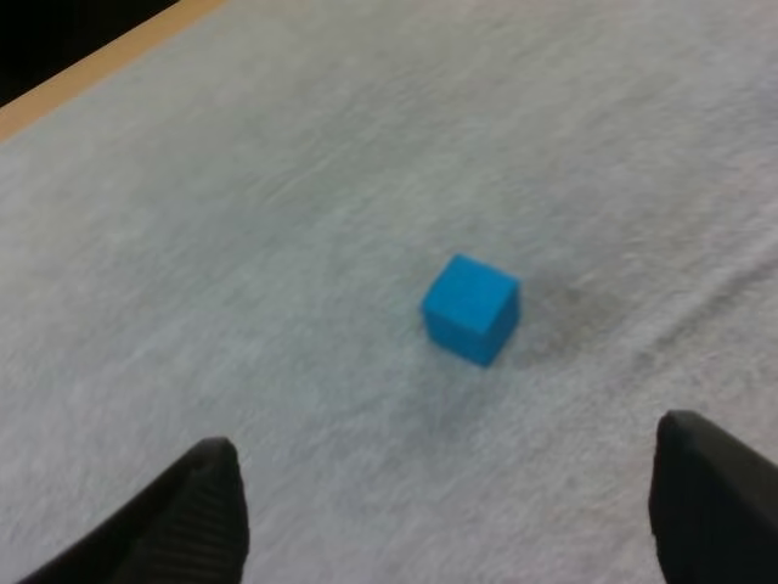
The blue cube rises 3.4 cm from the table.
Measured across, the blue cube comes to 4.8 cm.
